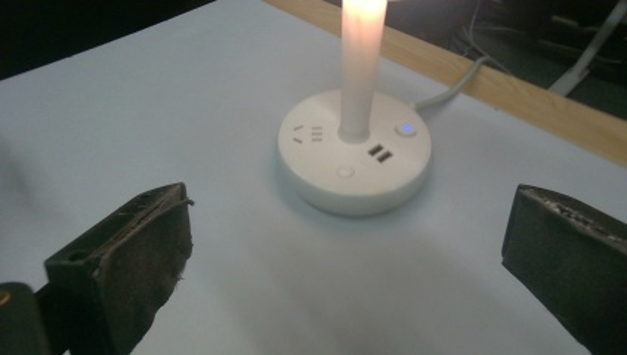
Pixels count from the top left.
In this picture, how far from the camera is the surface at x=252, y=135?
about 288 millimeters
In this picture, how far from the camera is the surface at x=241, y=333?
about 183 millimeters
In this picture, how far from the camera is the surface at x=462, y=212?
about 233 millimeters
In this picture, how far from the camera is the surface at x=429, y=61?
about 396 millimeters
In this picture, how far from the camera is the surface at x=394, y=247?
about 216 millimeters
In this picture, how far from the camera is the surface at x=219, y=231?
about 225 millimeters
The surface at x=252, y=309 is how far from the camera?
about 191 millimeters
